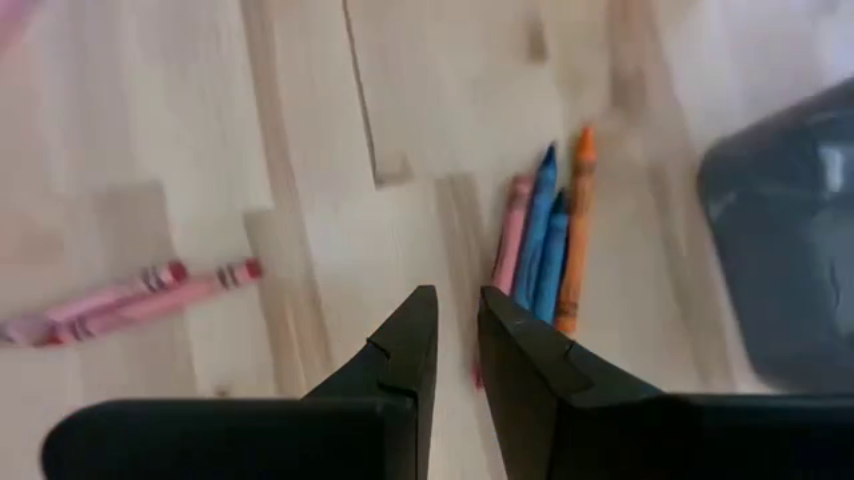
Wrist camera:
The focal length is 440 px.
**The red crayon at (238, 274): nearer than 20 centimetres to the end effector's fingertips? Answer in JSON.**
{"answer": true}

**left/right distance from the fingertips to the blue crayon at (547, 174)
(in centimeters) Answer in JSON. Count right as positive.**
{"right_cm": 4.3}

**Could you estimate how far the blue crayon at (547, 174) is from the camera (centimeters)? Answer in JSON.**
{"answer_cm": 18.9}

